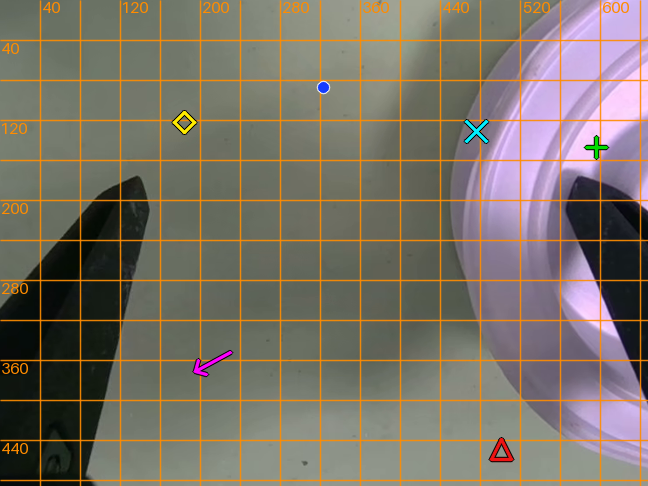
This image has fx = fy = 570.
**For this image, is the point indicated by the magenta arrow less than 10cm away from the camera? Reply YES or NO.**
NO

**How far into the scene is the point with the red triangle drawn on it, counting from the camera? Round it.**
16cm

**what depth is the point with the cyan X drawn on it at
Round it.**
13cm

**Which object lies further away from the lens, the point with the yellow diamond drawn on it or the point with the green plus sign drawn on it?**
the point with the yellow diamond drawn on it

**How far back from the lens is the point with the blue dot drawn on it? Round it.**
13cm

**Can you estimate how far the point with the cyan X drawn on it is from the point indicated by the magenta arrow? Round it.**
10cm

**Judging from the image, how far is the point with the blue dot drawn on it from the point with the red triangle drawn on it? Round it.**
11cm

